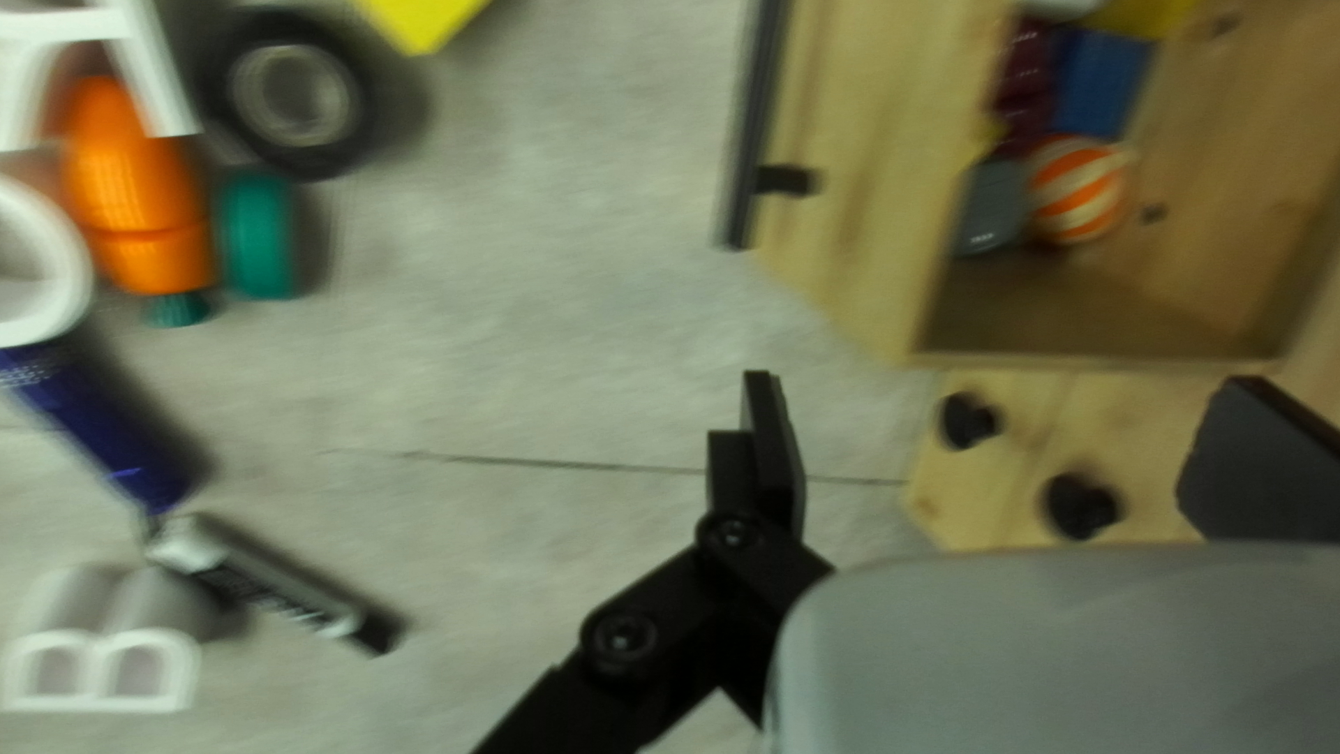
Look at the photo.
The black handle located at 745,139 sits 25.2 cm from the camera.
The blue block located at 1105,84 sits 32.4 cm from the camera.
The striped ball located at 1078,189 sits 32.8 cm from the camera.
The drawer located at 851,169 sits 24.5 cm from the camera.
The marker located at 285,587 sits 34.9 cm from the camera.
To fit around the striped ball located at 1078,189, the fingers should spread 4.4 cm.
